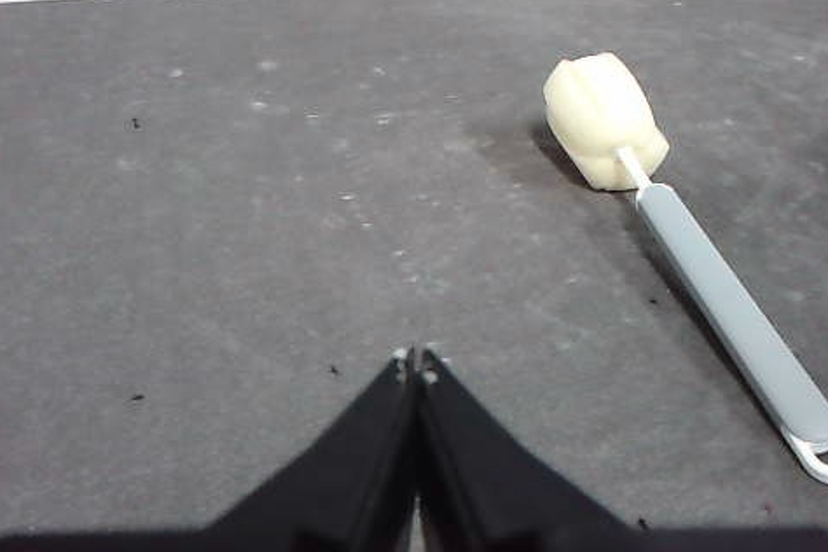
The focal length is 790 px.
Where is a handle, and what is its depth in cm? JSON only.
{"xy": [811, 427], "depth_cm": 27.5}
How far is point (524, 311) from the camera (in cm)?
34.3
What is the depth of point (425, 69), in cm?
58.8
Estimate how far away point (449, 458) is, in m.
0.093
